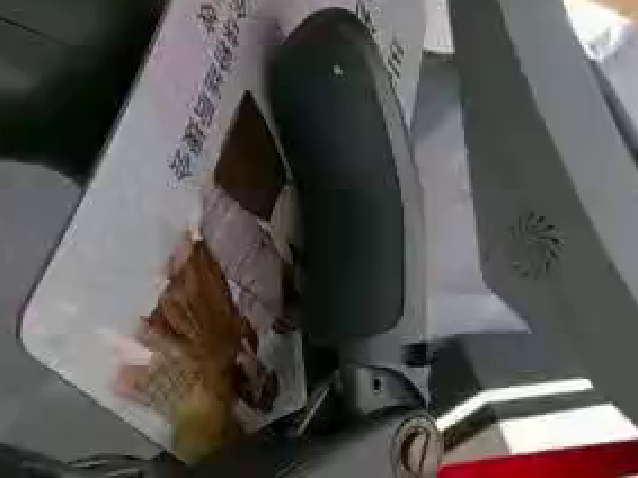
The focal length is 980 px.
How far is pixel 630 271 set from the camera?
3.812ft

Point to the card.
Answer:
[215, 170]

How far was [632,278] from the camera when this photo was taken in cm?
115.7

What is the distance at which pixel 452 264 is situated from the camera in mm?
2437

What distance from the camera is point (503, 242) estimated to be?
50.49 inches

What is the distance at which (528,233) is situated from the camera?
1246 mm
